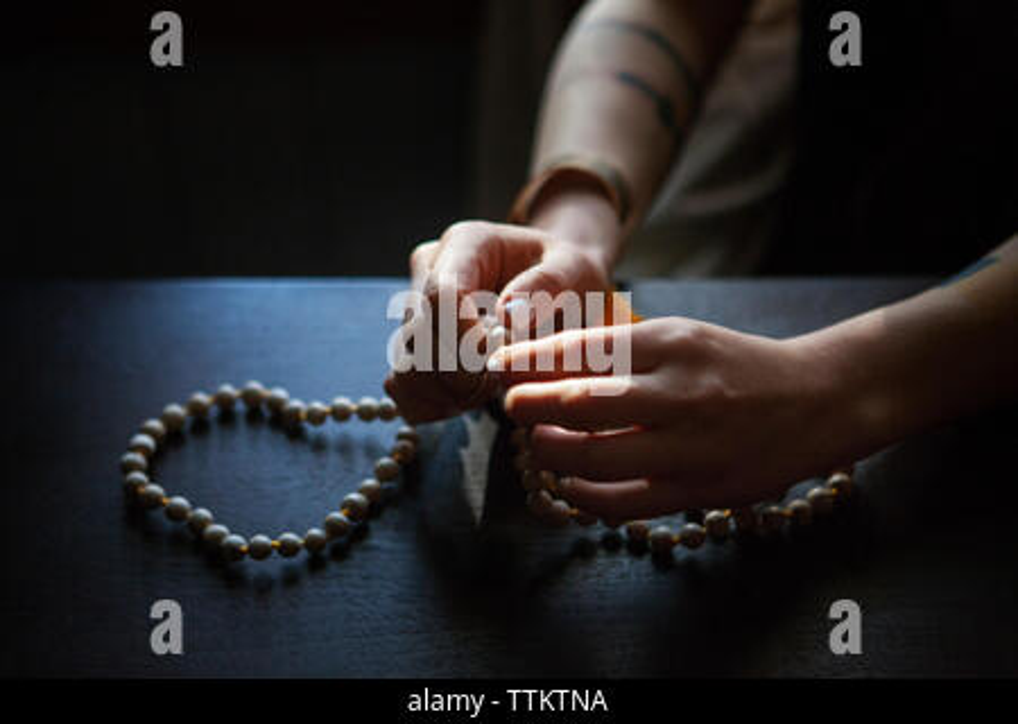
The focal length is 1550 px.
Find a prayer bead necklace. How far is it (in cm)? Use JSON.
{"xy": [392, 471], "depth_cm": 76.9}
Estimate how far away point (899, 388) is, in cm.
73.3
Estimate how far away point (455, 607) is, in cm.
69.6
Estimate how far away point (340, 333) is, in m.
0.868
